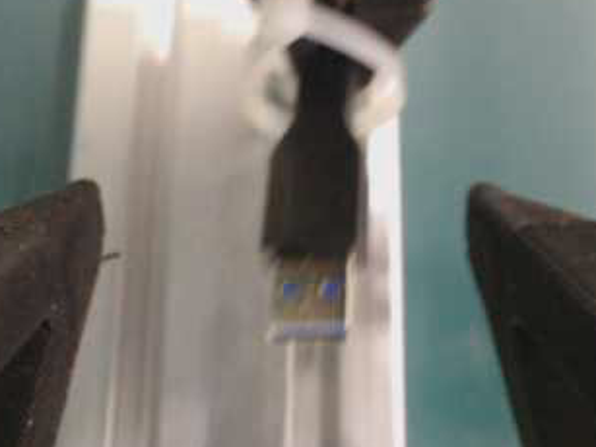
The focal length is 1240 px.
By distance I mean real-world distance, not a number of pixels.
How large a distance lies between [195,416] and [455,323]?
2.02 inches

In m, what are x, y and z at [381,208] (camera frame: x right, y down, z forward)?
(0.015, -0.003, 0.218)

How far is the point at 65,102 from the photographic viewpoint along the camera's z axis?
0.246 m

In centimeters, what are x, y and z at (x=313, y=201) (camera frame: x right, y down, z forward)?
(0.2, -0.3, 16.1)

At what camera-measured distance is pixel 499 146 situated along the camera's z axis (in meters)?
0.241

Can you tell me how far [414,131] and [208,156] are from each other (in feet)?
0.139

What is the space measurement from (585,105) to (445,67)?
29mm

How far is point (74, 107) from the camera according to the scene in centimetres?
24.6

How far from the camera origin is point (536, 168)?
240mm

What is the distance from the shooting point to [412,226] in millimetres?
236

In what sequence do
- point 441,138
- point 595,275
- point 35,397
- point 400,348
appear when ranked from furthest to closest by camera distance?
point 441,138 > point 400,348 > point 35,397 > point 595,275

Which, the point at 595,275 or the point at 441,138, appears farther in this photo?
the point at 441,138

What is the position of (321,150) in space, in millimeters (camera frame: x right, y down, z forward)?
(3, -10, 166)

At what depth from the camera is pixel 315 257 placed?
157 mm

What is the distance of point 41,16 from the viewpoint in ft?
0.830

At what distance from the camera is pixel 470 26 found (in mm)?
251

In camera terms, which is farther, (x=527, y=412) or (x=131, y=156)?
(x=131, y=156)

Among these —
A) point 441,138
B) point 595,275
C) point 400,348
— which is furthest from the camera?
point 441,138

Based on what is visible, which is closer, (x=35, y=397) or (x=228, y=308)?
(x=35, y=397)

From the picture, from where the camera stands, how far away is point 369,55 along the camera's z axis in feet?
0.541

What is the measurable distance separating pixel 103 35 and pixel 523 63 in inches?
3.29

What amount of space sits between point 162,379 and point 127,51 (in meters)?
0.062
